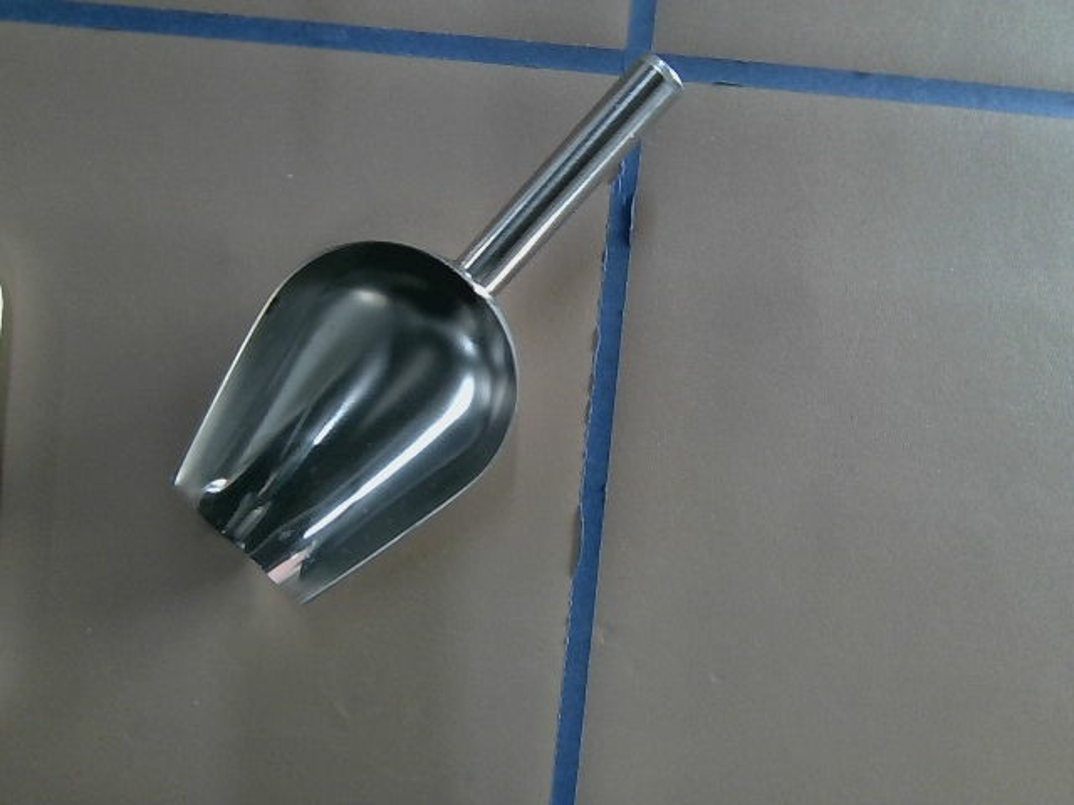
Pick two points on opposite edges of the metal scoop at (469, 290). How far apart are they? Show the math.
Physical size ≈ 23.5 cm
Opposite edges: (224, 536), (679, 82)
Apparent size = √((679 − 224)² + (536 − 82)²) = 643 px
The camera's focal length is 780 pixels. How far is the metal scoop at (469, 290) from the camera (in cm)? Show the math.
Depth = focal length × physical size / apparent size = 780 × 23.5 / 643 = 28.5 cm
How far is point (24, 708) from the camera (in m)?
0.319
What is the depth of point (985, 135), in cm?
30.5
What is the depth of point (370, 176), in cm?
30.9
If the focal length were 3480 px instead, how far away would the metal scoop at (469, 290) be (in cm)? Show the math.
Depth = focal length × physical size / apparent size = 3480 × 23.5 / 643 = 127.2 cm
